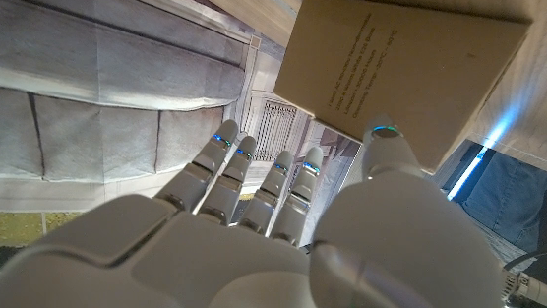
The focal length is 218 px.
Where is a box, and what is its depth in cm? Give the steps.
Position in the image: (398, 76)
Opposite edges: (297, 17), (484, 101)
Apparent size = √((484 − 297)² + (101 − 17)²) = 205 px
Actual size ≈ 15.1 cm
Distance from the camera = focal length × actual size / apparent size = 218 × 15.1 / 205 = 16.1 cm
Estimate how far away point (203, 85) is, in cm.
50.9
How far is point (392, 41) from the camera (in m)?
0.15
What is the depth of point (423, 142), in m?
0.14
